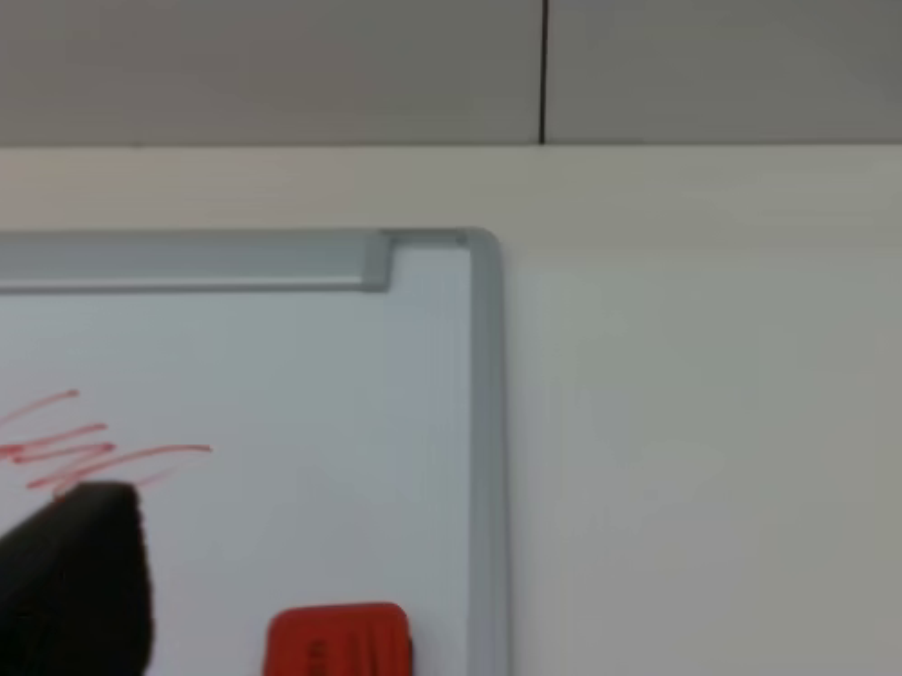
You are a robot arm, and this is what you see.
**Question:** Say whether the eraser is less than 0.24 m from the pincer tips.
**Answer:** No.

